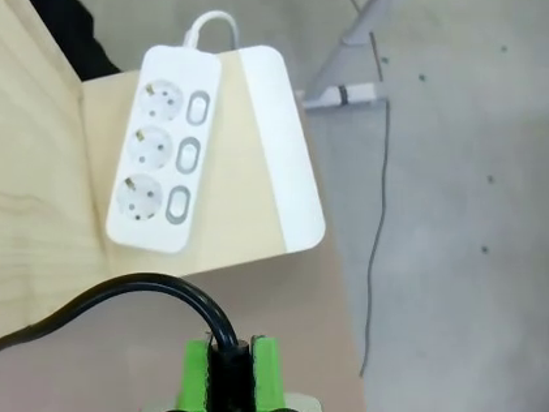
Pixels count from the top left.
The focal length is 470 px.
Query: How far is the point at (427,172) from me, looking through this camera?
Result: Estimated at 150.1 cm.
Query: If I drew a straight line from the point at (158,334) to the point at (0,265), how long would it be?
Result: They're about 29.7 cm apart.
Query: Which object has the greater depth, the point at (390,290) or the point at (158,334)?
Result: The point at (390,290) is the more distant one.
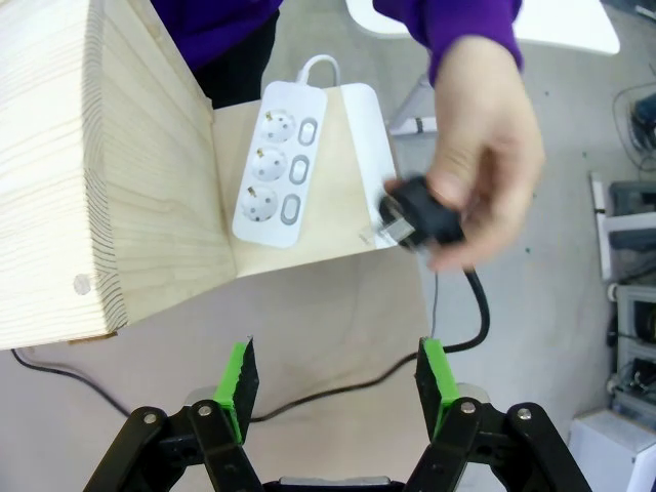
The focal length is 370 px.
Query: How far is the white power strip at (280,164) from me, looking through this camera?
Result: Estimated at 37.1 cm.
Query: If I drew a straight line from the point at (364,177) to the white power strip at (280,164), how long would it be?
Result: They're about 10.1 cm apart.
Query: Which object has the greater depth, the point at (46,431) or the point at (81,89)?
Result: The point at (46,431) is the more distant one.
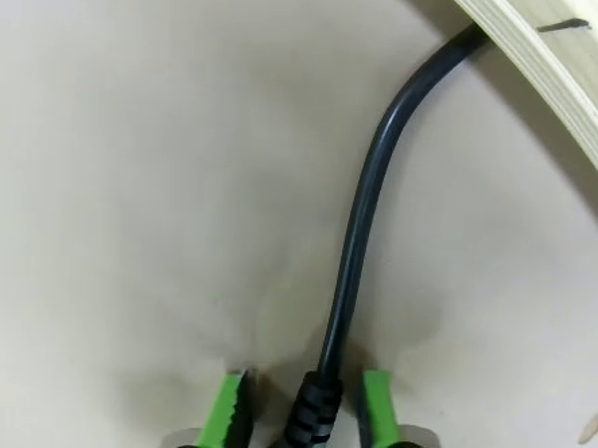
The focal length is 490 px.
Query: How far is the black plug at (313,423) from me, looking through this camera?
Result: Estimated at 14.2 cm.
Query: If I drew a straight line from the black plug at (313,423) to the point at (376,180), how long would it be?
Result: They're about 7.6 cm apart.
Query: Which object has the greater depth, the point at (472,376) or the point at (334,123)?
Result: The point at (472,376) is the more distant one.
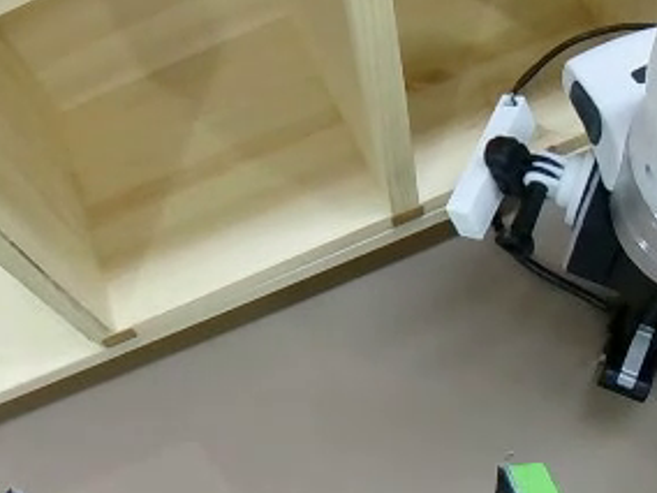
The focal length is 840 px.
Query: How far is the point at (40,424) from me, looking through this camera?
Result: Estimated at 55.0 cm.
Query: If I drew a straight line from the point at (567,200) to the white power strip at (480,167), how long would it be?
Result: They're about 4.7 cm apart.
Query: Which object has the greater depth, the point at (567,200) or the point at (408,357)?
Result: The point at (408,357) is the more distant one.
